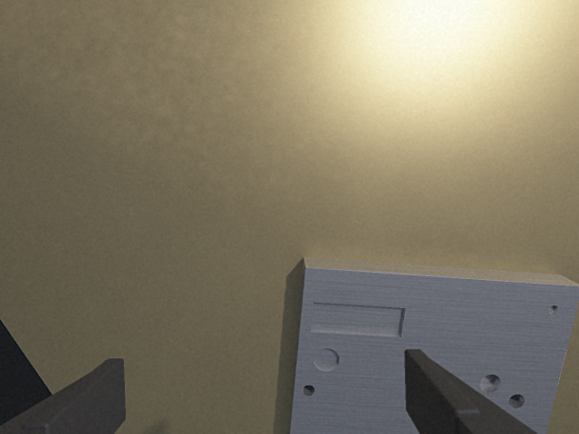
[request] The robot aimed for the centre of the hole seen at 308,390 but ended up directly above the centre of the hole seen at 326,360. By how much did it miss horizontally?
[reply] 29 millimetres
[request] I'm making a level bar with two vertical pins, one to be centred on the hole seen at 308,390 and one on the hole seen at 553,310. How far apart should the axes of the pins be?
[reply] 196 millimetres
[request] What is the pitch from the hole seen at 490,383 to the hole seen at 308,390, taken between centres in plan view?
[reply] 143 millimetres
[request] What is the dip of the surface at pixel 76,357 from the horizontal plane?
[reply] 0°
